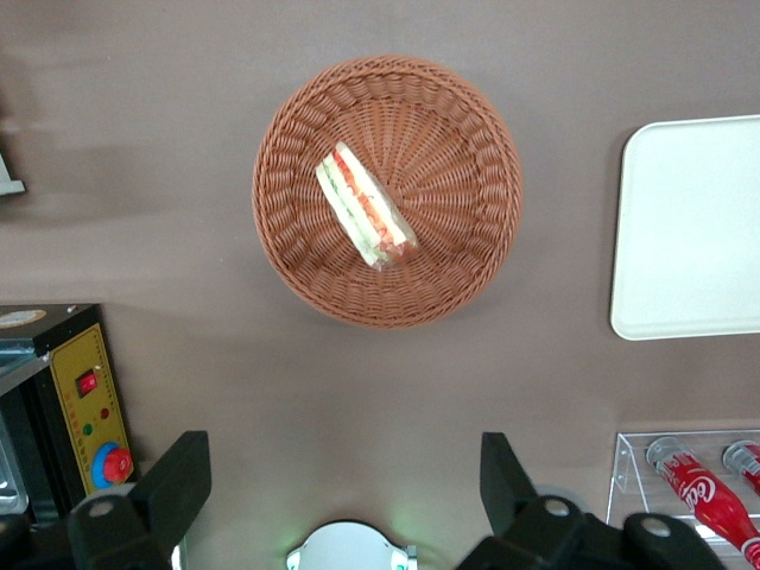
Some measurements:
Query: In the real world, how wide is the reddish-brown basket @ (418, 125)? Tell me briefly.
Result: Just about 29 cm.
